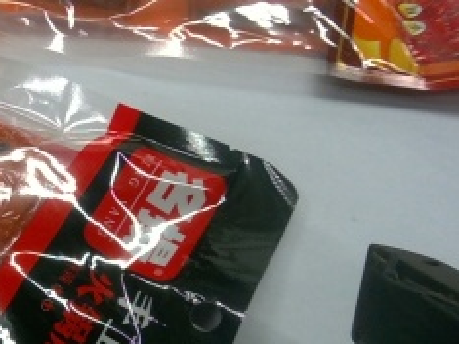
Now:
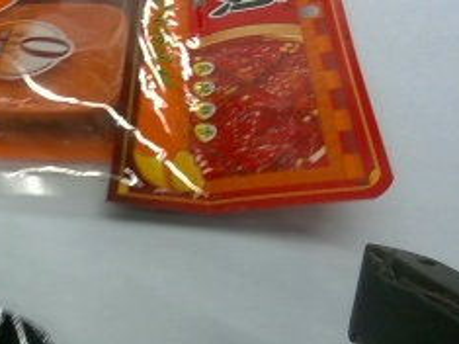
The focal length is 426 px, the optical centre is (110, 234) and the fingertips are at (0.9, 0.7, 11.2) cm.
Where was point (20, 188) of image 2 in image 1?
[232, 66]
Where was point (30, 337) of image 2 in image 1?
[276, 172]
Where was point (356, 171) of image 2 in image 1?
out of view
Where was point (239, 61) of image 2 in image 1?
out of view
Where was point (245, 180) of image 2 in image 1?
out of view
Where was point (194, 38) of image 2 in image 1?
out of view
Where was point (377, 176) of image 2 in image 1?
out of view
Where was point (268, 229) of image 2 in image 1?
out of view
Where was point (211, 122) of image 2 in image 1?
[418, 19]
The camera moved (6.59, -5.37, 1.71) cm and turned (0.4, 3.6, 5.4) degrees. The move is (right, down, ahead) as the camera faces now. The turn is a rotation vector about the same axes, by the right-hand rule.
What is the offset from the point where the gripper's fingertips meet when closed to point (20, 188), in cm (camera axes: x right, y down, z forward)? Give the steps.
In image 1: (232, 66)
Lens distortion: small
Without the rotation = (232, 66) rotated by (-0.4, -3.6, -5.4) degrees = (187, 63)
Disparity in x = 187 - 20 = 167 px
Pixels from centre = 187 - 110 = 77 px
Depth = (focal length × move right - pixels from centre × move ahead) / disparity = (426 × 6.59 - 77 × 1.71) / 167 = (2807.34 - 131.67) / 167 = 2675.67 / 167 = 16.0 cm
Right of the camera = (x - centre x) × depth / focal length = (20 - 110) × 16.0 / 426 = -3.4 cm
Down from the camera = (y - centre y) × depth / focal length = (188 - 234) × 16.0 / 426 = -1.7 cm
From the fingertips = (right, down, depth) - fingertips = (-3.4, -1.7, 16.0) - (0.9, 0.7, 11.2) = (-4.3, -2.4, 4.8) cm
Would the fingertips close on that exact spot? no
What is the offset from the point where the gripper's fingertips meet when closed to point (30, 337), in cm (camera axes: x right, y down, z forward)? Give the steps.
In image 1: (276, 172)
Lens distortion: small
Without the rotation = (276, 172) rotated by (-0.4, -3.6, -5.4) degrees = (240, 163)
Disparity in x = 240 - 30 = 210 px
Pixels from centre = 240 - 110 = 130 px
Depth = (focal length × move right - pixels from centre × move ahead) / disparity = (426 × 6.59 - 130 × 1.71) / 210 = (2807.34 - 222.3) / 210 = 2585.04 / 210 = 12.3 cm
Right of the camera = (x - centre x) × depth / focal length = (30 - 110) × 12.3 / 426 = -2.3 cm
Down from the camera = (y - centre y) × depth / focal length = (337 - 234) × 12.3 / 426 = 3.0 cm
From the fingertips = (right, down, depth) - fingertips = (-2.3, 3.0, 12.3) - (0.9, 0.7, 11.2) = (-3.2, 2.3, 1.1) cm
Would the fingertips close on that exact spot? no
